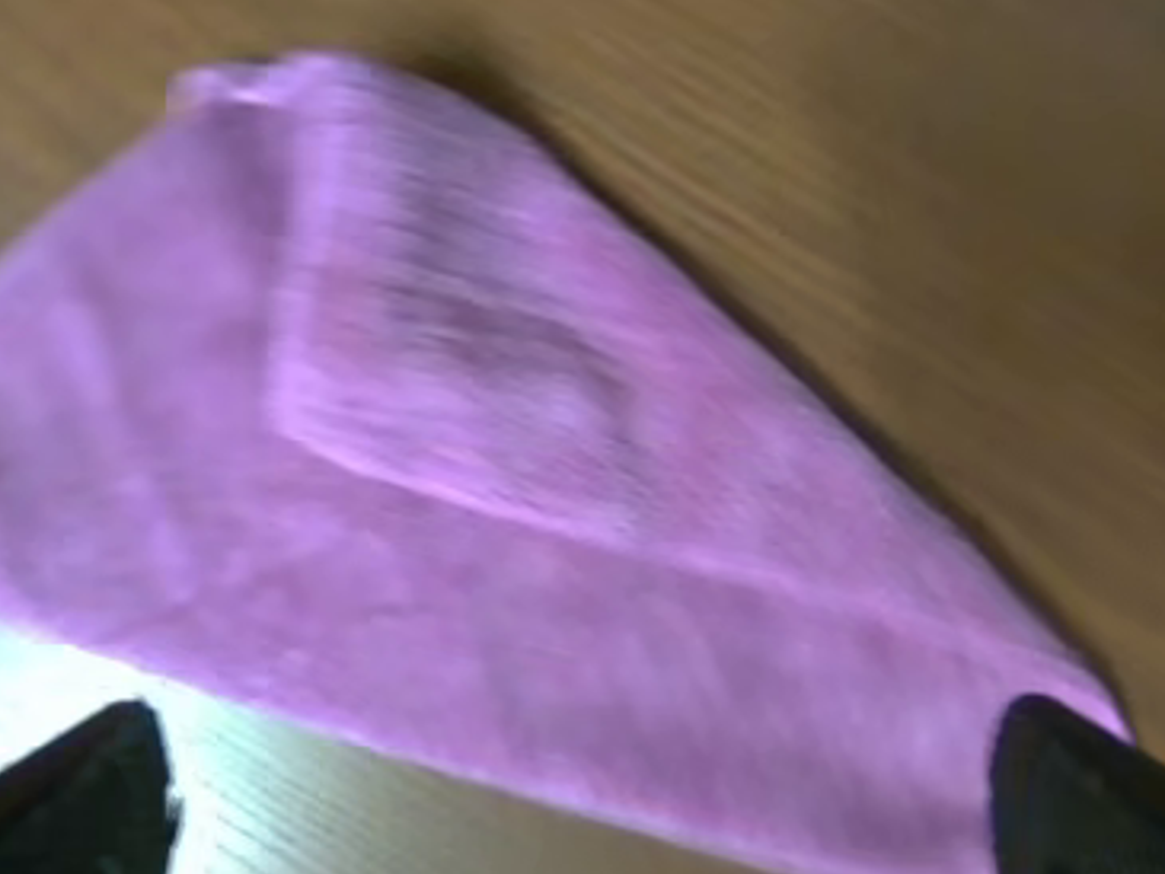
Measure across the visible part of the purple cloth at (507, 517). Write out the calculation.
Real span ~ 16.3 cm
Opposite edges: (424, 759), (612, 217)
Span in the image = sqrt((612 - 424)**2 + (759 - 217)**2) = 574 px
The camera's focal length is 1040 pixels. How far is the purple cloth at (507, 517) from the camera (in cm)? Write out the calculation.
Depth = focal length * real span / span in the image = 1040 * 16.3 / 574 = 29.5 cm
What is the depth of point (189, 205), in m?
0.30
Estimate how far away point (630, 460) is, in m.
0.29
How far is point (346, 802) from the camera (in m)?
0.29
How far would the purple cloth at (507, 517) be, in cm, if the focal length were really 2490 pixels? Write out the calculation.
Depth = focal length * real span / span in the image = 2490 * 16.3 / 574 = 70.7 cm
